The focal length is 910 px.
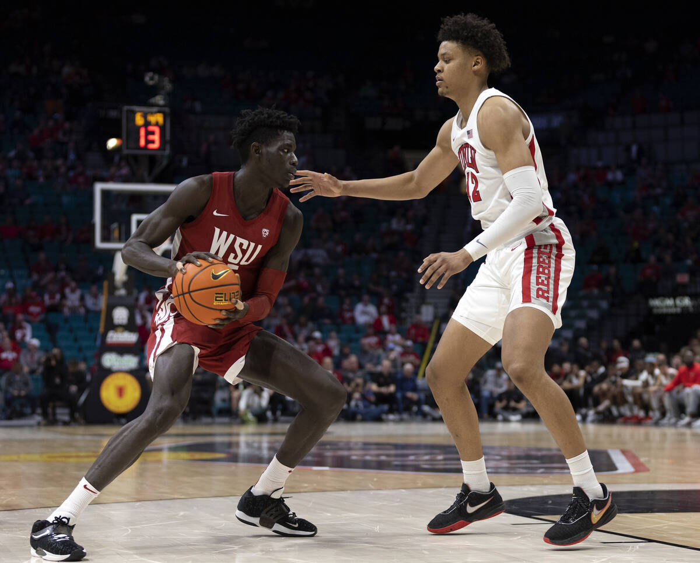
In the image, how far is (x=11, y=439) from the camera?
10.7m

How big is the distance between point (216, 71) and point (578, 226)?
10992 millimetres

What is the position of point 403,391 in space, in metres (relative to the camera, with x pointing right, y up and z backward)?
(0.97, -1.97, -16.36)

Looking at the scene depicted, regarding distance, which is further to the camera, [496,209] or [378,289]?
[378,289]

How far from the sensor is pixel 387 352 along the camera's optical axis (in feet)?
57.5

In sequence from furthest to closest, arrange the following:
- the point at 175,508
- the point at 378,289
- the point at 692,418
the point at 378,289
the point at 692,418
the point at 175,508

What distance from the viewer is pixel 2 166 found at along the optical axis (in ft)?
65.2

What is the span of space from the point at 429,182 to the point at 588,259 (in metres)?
16.5

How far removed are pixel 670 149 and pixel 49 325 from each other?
1536 centimetres

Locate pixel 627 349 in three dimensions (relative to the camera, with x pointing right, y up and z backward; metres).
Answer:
(5.62, -1.37, -18.48)

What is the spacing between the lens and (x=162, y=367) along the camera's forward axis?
4.01m

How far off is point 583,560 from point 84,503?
2.00 meters

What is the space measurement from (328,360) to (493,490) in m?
10.9

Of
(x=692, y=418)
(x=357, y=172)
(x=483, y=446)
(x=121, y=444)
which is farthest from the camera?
(x=357, y=172)

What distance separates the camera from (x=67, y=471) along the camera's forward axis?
689 centimetres

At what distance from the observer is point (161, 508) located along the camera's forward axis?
4.92 metres

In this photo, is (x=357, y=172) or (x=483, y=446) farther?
(x=357, y=172)

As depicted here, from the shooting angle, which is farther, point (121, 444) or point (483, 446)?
point (483, 446)

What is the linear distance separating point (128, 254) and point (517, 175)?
176 cm

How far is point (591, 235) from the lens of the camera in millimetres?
21109

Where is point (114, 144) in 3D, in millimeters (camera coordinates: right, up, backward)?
(-3223, 1873, -12461)

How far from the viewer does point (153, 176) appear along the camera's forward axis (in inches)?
504

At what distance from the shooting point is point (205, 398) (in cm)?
1502
